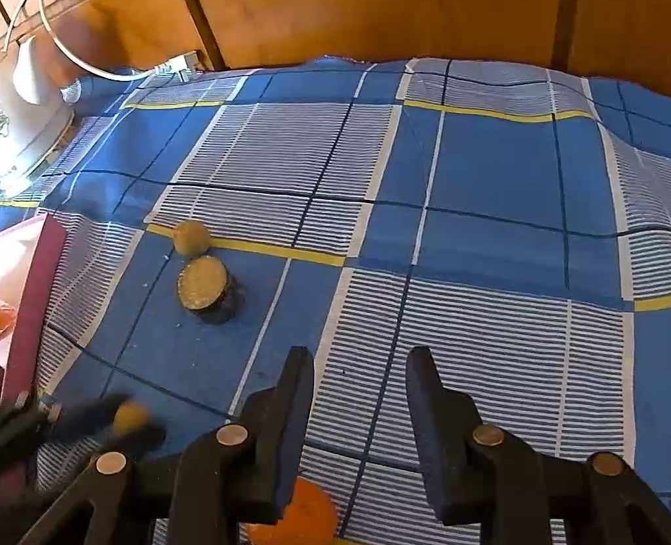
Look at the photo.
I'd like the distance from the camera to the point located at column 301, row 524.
14 centimetres.

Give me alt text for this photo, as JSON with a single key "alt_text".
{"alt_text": "Dark gripper fingers over a checked cloth with a few small objects, including a round orange item at the bottom edge"}

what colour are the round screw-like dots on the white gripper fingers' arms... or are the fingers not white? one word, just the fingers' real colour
Black

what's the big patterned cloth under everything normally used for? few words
covering a table

